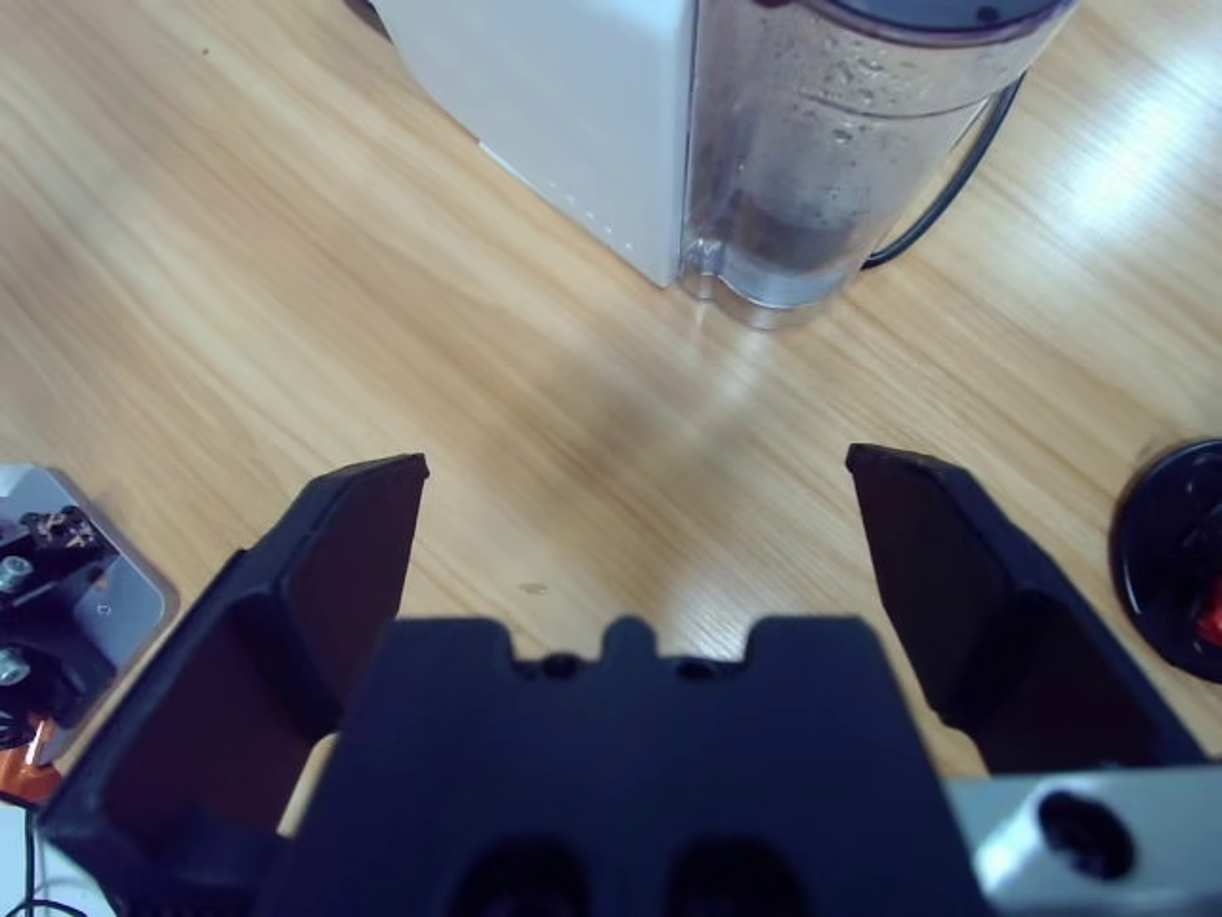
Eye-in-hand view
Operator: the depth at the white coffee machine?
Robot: Approx. 164 millimeters
